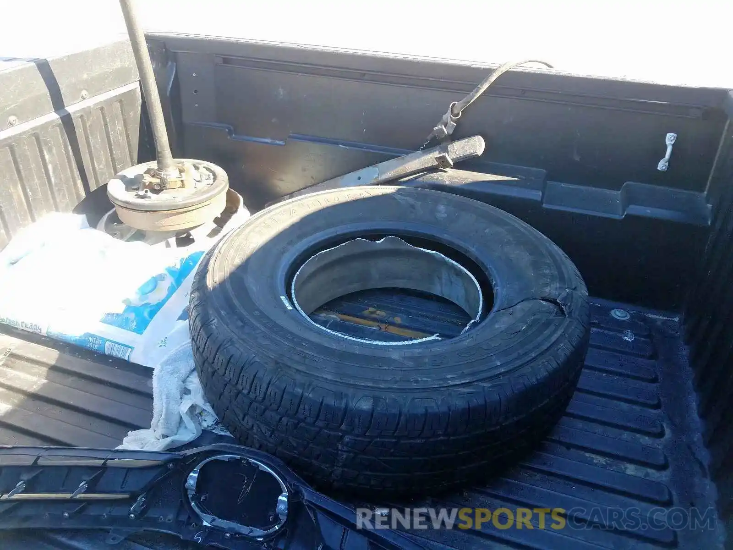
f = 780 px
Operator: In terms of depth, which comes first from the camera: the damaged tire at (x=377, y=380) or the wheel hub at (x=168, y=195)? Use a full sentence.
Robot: Comparing the damaged tire at (x=377, y=380) and the wheel hub at (x=168, y=195), the smaller distance from the camera belongs to the damaged tire.
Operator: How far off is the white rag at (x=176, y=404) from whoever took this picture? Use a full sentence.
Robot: Relative to the camera, the white rag at (x=176, y=404) sits at a depth of 159 cm.
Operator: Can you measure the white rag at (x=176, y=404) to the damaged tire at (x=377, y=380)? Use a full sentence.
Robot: The actual distance between the white rag at (x=176, y=404) and the damaged tire at (x=377, y=380) is close to 47 cm.
